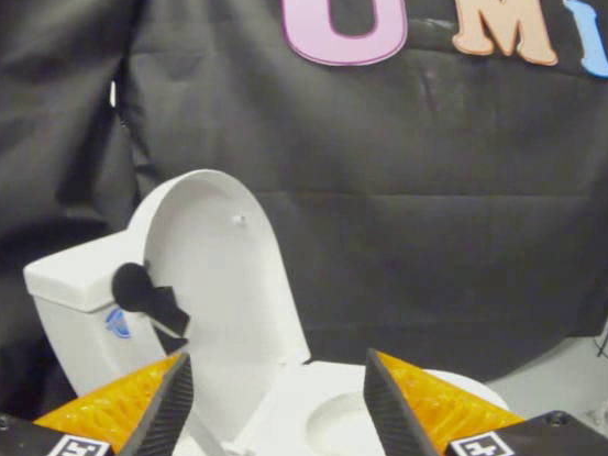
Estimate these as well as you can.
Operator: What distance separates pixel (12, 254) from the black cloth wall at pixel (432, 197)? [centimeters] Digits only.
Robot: 83.9
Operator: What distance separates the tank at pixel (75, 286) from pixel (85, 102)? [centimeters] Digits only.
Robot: 49.2
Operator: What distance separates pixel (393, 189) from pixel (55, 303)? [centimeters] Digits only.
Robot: 68.3
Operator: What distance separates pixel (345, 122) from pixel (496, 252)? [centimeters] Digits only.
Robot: 52.0
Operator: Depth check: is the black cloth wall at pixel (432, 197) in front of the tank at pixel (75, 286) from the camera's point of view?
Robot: no
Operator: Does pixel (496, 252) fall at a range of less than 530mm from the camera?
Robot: no
